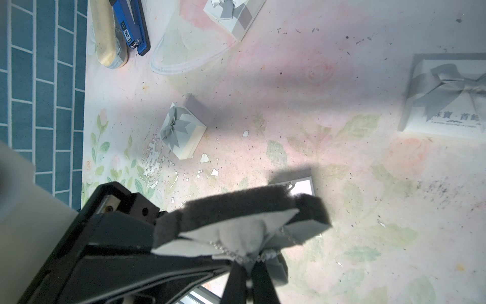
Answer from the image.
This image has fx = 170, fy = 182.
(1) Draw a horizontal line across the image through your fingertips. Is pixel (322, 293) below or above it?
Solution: Below
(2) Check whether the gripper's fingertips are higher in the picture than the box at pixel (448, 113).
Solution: No
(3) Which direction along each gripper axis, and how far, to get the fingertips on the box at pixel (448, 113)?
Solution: Right 0.216 m, up 0.046 m, forward 0.123 m
